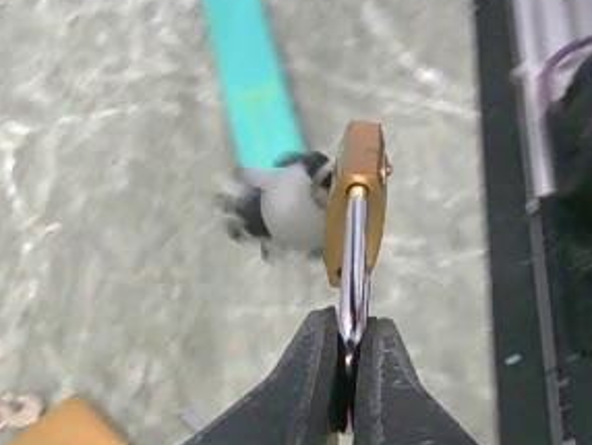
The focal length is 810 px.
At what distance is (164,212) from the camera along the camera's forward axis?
0.54 meters

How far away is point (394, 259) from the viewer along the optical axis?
1.692 feet

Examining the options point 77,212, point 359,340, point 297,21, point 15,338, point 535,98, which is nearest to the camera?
point 359,340

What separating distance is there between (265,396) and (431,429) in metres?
0.02

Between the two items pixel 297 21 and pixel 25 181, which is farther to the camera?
pixel 297 21

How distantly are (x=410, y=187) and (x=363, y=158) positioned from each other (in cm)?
37.7

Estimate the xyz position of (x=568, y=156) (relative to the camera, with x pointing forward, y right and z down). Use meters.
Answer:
(0.546, 0.189, -0.046)

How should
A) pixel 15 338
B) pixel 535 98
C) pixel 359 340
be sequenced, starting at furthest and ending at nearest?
pixel 535 98, pixel 15 338, pixel 359 340

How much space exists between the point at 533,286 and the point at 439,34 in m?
0.23

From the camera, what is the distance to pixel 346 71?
60.9cm

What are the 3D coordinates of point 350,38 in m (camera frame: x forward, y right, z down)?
(0.629, 0.044, -0.142)

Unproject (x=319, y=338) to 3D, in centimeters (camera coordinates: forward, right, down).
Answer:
(12.7, 0.4, 1.8)

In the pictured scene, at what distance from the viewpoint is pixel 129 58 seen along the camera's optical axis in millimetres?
623

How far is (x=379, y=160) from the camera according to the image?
6.96 inches

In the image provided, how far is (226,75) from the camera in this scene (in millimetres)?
544

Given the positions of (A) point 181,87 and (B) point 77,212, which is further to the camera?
(A) point 181,87

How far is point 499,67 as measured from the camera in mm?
615

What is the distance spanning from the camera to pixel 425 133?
573 millimetres

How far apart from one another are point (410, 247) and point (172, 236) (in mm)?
153

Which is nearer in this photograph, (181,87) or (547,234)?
(547,234)

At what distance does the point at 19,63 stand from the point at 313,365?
0.56m

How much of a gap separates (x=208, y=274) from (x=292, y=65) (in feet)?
0.61

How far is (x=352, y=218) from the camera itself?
0.17 meters
